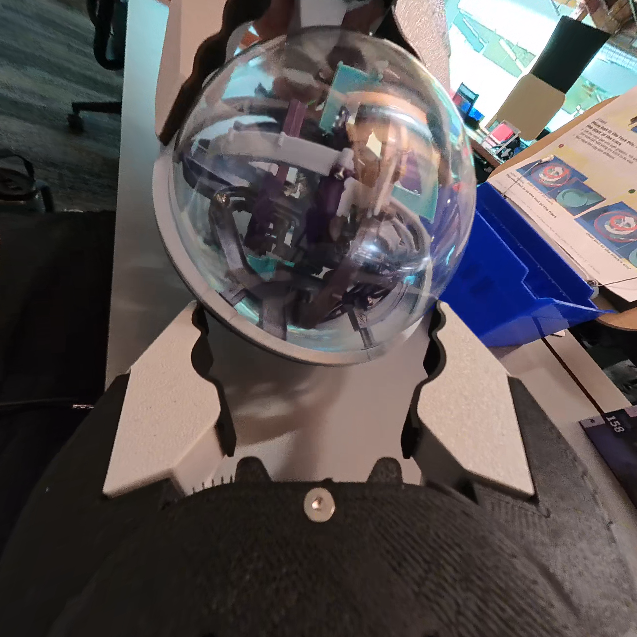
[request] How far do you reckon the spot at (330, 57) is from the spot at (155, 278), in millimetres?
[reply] It comes to 150 millimetres.
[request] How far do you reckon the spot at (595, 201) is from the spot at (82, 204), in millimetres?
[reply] It comes to 1447 millimetres.
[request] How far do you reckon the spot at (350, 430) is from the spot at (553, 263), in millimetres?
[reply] It comes to 403 millimetres.
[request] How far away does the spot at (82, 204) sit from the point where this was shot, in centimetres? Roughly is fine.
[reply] 100 centimetres from the camera.
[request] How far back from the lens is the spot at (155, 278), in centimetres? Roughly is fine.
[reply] Its depth is about 17 centimetres.
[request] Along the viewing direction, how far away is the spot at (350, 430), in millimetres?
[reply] The depth is 180 millimetres.
